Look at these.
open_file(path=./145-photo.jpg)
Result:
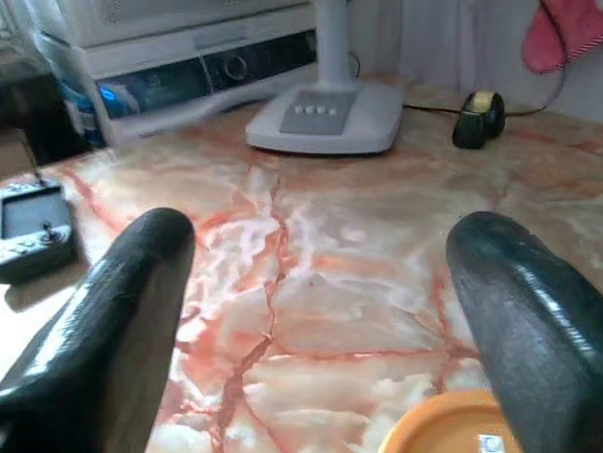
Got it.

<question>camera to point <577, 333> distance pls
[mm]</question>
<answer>63 mm</answer>
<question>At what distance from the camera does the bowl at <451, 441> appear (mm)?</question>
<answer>235 mm</answer>
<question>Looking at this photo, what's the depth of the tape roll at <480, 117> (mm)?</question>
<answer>613 mm</answer>
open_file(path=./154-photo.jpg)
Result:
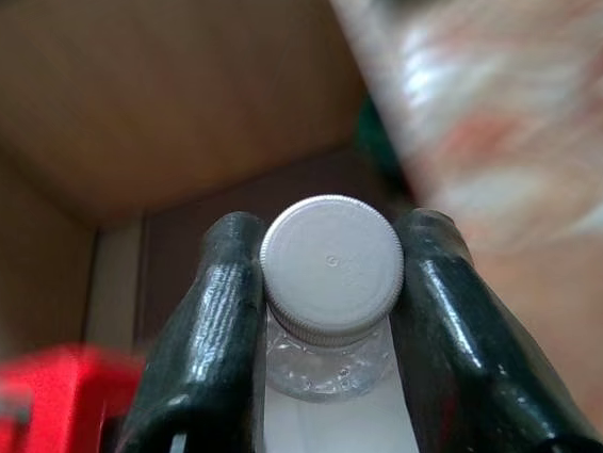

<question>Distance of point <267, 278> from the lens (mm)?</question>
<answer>81 mm</answer>
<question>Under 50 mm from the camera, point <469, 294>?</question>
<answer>no</answer>
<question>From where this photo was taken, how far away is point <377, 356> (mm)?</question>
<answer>103 mm</answer>
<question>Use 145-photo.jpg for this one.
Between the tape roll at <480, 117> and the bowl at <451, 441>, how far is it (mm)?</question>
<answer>496 mm</answer>
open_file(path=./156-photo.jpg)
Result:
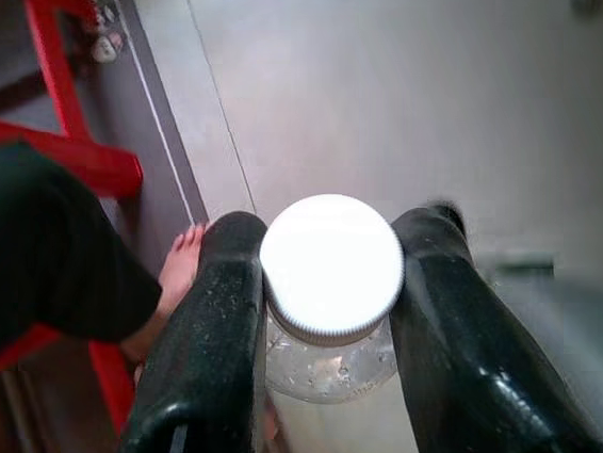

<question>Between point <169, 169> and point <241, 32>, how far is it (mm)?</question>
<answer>248 mm</answer>
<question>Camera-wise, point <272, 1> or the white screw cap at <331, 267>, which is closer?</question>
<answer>the white screw cap at <331, 267></answer>
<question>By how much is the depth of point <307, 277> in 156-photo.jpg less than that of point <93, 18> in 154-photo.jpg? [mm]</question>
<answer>786 mm</answer>
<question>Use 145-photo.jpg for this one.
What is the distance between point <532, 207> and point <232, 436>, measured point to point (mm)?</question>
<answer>402 mm</answer>
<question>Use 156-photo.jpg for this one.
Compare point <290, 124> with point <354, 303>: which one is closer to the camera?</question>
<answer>point <354, 303></answer>
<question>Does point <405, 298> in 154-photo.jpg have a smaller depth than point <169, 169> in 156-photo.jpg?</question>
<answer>yes</answer>
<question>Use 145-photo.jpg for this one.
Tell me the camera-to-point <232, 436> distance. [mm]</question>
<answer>304 mm</answer>
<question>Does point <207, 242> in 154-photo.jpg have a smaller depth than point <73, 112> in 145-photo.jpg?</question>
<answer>yes</answer>
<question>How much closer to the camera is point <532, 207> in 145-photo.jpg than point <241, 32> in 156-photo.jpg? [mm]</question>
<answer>171 mm</answer>
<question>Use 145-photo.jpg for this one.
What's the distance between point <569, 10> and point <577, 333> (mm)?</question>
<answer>808 mm</answer>
